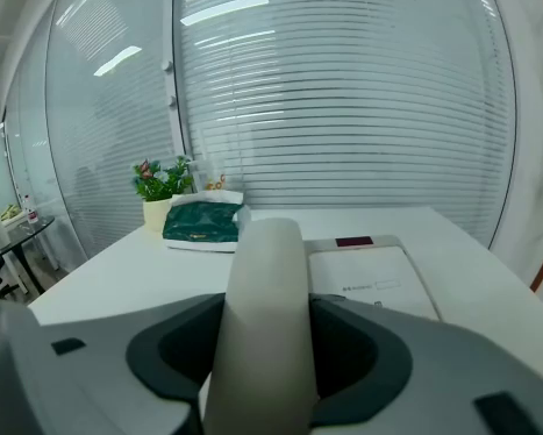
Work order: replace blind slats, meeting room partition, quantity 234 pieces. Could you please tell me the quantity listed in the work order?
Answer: 234 pieces
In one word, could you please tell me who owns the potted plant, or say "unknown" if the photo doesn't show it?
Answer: Unknown
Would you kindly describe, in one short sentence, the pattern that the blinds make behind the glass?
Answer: They make a pattern of thin horizontal stripes.
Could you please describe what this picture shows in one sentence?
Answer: A gripper holds a pale, rounded object above a white table with a potted plant, a green and white packet and a flat white item on it, in front of glass panels with blinds.
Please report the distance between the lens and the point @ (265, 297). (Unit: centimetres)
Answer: 9.3
